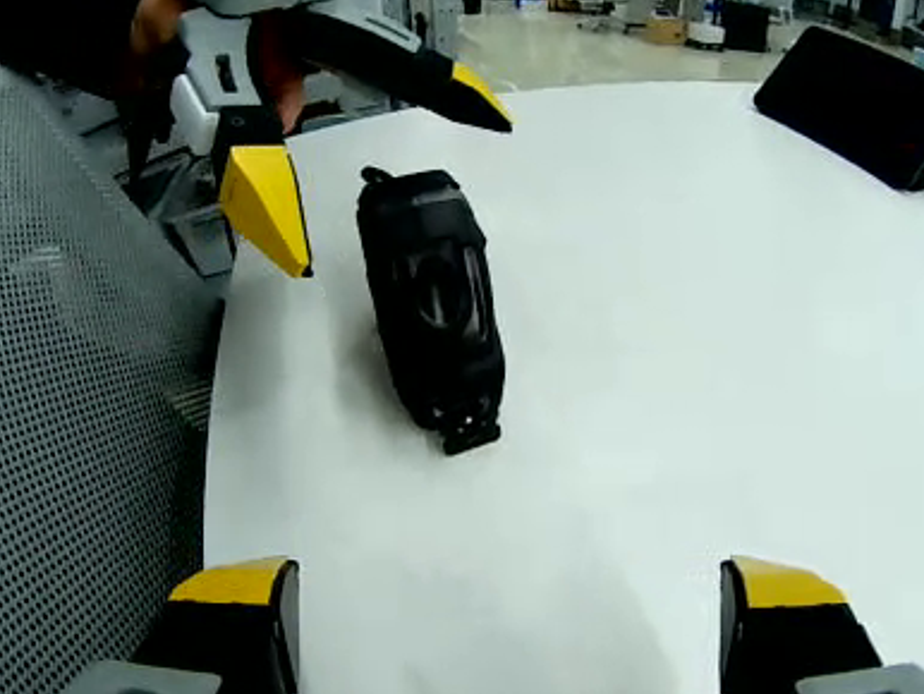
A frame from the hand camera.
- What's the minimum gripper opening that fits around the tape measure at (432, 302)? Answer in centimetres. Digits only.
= 4.6
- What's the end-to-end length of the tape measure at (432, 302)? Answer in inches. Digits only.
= 4.4
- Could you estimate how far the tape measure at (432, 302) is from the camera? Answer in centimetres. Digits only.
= 17.9
